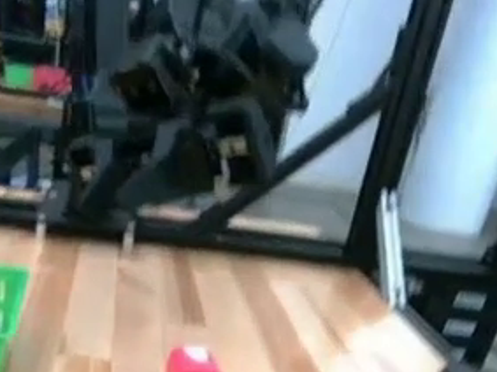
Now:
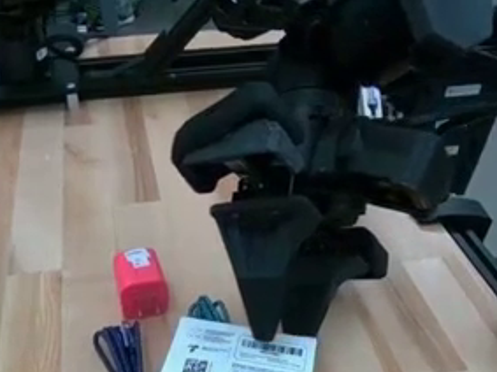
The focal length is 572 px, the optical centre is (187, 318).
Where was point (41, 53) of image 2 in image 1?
[104, 202]
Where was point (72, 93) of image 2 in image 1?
[129, 234]
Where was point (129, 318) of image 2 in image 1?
out of view
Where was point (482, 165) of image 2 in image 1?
out of view
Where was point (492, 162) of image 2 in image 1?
out of view
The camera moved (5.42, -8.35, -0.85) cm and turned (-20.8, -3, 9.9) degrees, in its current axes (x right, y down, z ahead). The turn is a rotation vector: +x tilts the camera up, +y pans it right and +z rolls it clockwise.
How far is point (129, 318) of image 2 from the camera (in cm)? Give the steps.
Same point in image 1: out of view, so can't triangulate
Estimated depth ≈ 41.0 cm
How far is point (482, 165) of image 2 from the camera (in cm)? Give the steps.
Same point in image 1: out of view, so can't triangulate
Estimated depth ≈ 225.8 cm
